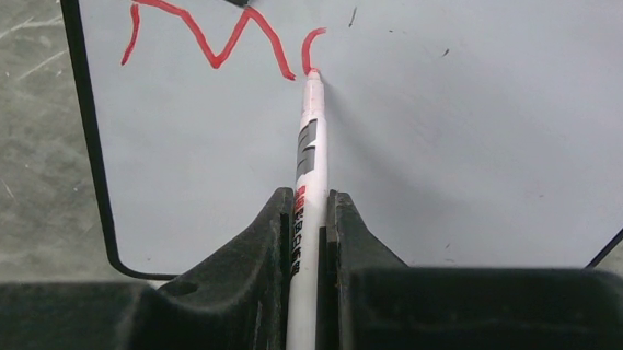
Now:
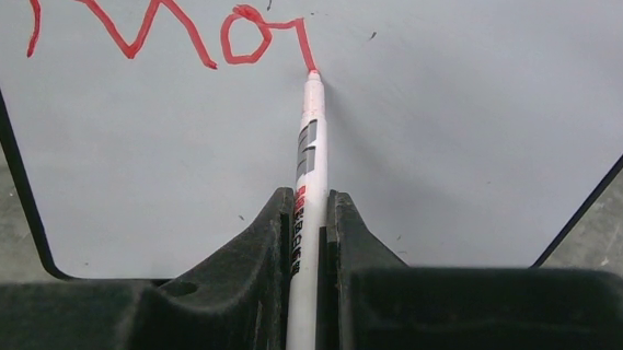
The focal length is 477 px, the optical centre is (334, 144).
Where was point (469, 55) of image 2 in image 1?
[535, 73]
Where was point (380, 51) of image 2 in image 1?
[451, 68]
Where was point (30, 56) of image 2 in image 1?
[124, 63]
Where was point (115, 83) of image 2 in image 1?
[198, 91]
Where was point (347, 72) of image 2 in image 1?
[417, 86]
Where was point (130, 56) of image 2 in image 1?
[216, 66]
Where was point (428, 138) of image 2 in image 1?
[487, 151]
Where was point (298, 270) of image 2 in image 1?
moved
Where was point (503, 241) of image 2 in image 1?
[548, 252]
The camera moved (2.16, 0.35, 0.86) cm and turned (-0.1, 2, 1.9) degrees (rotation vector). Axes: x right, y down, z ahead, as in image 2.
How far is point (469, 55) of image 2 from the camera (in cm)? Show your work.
Same point in image 1: (535, 73)
Lens distortion: small
With the camera's turn undone = (535, 73) rotated by (0.1, -2, -1.9) degrees = (513, 67)
Parallax in x = 513 - 469 = 44 px
Pixels from centre = 513 - 334 = 179 px
Depth = (focal length * move right - pixels from centre * move ahead) / parallax = (477 * 2.16 - 179 * 0.86) / 44 = (1030.32 - 153.94) / 44 = 876.38 / 44 = 19.9 cm
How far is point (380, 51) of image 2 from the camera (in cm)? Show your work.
Same point in image 1: (451, 68)
Lens distortion: small
With the camera's turn undone = (451, 68) rotated by (0.1, -2, -1.9) degrees = (431, 64)
Parallax in x = 431 - 380 = 51 px
Pixels from centre = 431 - 334 = 97 px
Depth = (focal length * move right - pixels from centre * move ahead) / parallax = (477 * 2.16 - 97 * 0.86) / 51 = (1030.32 - 83.42) / 51 = 946.9 / 51 = 18.6 cm
